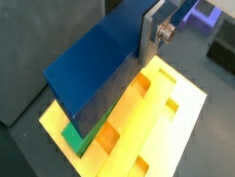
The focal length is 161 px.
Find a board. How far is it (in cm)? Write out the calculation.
Pixel: (180, 134)
Edge pixels: (78, 173), (194, 85)
Span in pixels = sqrt((194 - 78)^2 + (173 - 85)^2) = 146 px
Actual span ≈ 24.9 cm
Distance from the camera = focal length * actual span / span in pixels = 161 * 24.9 / 146 = 27.5 cm
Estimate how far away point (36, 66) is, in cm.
36.7
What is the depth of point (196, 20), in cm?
43.9
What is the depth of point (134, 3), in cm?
16.8
